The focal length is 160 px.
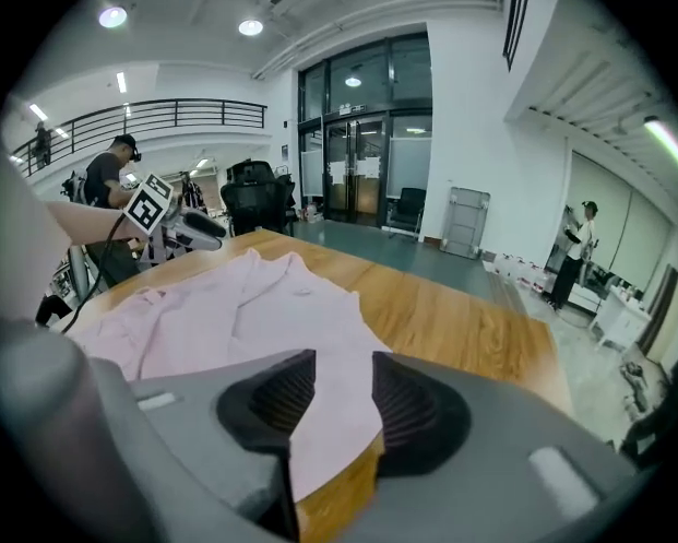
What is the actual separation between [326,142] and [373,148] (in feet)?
4.243

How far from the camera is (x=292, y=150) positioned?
3801 mm

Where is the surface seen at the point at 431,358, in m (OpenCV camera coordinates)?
(0.117, 0.111, 0.177)

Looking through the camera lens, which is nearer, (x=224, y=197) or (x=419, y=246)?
(x=224, y=197)

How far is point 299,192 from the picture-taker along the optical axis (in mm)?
4502

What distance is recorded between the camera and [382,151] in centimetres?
289.3

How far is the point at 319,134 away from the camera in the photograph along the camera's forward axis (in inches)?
140.58

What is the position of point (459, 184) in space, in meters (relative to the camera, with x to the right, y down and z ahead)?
(1.958, -1.432, 2.137)

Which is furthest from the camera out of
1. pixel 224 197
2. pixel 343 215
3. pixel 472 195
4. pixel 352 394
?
pixel 343 215

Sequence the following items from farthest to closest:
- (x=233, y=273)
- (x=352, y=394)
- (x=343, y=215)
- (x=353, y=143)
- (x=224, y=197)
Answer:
1. (x=343, y=215)
2. (x=353, y=143)
3. (x=224, y=197)
4. (x=233, y=273)
5. (x=352, y=394)

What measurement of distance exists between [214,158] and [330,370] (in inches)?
288.22

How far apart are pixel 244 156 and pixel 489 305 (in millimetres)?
7502

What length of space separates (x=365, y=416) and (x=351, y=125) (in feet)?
14.656

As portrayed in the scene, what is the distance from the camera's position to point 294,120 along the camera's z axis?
136.56 inches

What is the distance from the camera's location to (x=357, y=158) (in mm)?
3282

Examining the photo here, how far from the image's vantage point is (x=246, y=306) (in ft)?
0.842

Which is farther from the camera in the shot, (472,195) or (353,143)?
(353,143)

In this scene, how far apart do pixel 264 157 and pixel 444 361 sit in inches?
248.67

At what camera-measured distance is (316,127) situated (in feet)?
11.262

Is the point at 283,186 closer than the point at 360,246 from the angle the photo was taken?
Yes

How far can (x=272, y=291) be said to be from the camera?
0.965ft

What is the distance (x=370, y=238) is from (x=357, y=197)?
4.217 feet

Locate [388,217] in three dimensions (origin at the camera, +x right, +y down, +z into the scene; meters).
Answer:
(1.095, -1.197, 3.489)
